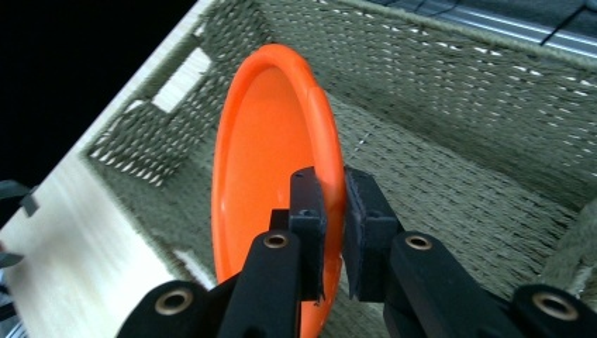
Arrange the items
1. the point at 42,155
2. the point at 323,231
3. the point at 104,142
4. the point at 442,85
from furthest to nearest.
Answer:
the point at 42,155, the point at 104,142, the point at 442,85, the point at 323,231

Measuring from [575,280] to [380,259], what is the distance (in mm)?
188

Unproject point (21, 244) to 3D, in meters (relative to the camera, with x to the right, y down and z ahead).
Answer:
(-0.429, 0.116, 0.473)

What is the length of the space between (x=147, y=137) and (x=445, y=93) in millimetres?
313

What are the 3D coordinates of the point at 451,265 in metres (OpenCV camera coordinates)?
(0.031, 0.019, 0.062)

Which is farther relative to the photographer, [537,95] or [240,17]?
[240,17]

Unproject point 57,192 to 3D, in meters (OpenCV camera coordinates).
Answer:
(-0.388, 0.036, 0.489)

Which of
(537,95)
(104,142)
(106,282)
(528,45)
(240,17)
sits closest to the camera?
(528,45)

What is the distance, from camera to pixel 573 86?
0.621 ft

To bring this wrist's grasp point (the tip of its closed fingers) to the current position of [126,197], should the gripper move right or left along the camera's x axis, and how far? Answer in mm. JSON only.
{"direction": "left", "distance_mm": 165}

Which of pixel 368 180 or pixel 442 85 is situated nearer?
pixel 368 180

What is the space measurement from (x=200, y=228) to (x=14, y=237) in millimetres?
362

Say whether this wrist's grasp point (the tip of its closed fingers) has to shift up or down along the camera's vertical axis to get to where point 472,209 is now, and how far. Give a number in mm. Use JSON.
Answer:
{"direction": "down", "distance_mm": 26}

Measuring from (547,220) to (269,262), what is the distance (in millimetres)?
278

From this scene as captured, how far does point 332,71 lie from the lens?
1.200 ft

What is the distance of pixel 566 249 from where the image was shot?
0.22 m

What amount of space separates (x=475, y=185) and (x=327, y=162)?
23.6 centimetres

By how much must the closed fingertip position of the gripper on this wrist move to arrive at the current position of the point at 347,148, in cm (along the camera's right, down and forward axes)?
(4.5, -3.1, 21.8)

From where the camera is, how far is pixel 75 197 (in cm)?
46.7

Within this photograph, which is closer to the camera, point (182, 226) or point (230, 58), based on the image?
point (182, 226)

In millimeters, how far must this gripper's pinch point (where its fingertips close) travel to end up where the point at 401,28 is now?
191

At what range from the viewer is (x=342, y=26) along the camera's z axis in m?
0.28

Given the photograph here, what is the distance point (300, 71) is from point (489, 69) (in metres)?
0.17

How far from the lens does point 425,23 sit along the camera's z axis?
222mm

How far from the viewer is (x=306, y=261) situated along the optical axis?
7.8cm

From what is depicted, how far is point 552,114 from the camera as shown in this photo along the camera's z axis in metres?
0.22

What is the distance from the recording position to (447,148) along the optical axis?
0.964 ft
